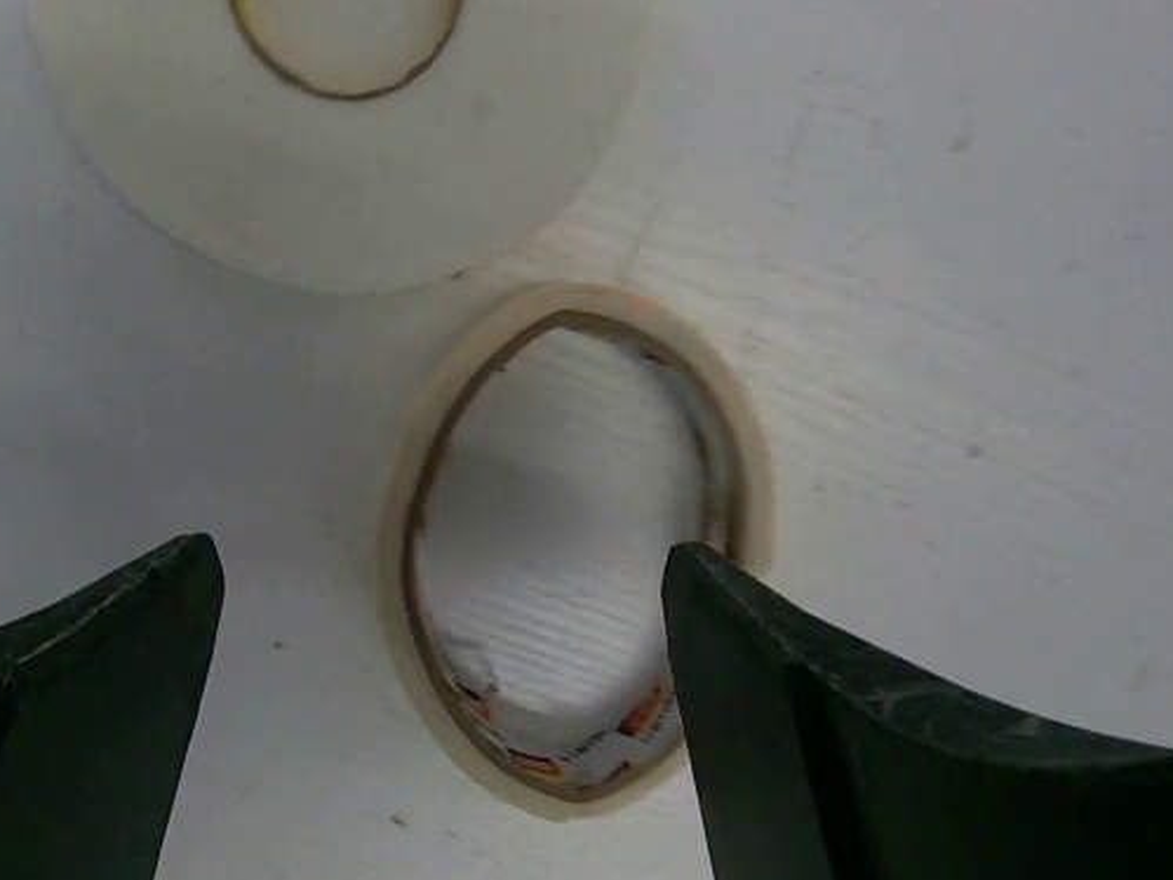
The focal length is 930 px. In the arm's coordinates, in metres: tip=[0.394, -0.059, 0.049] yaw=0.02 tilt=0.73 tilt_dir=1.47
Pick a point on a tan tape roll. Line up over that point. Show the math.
Tan tape roll: pixel (560, 782)
Going straight down, the gripper lands at: (427, 515)
Gap right in the image ≈ 0.026 m
Gap up in the image ≈ -0.055 m
Image right, in the arm's axes = (cos(yaw), sin(yaw)) = (cos(0.02), sin(0.02)) = (1.000, 0.020)
Image up, in the arm's axes = (-sin(yaw), cos(yaw)) = (-0.020, 1.000)
Move = gap right × image right + gap up × image up = 0.026 × (1.000, 0.020) + (-0.055) × (-0.020, 1.000) = (0.027, -0.054) m
Target = tip + move = (0.394, -0.059) + (0.027, -0.054) = (0.421, -0.113) m
Length of the move = √(0.027² + (-0.054)²) = 0.060 m
Lined up before the move (within 0.02 m)? 0.060 ≥ 0.02, so no
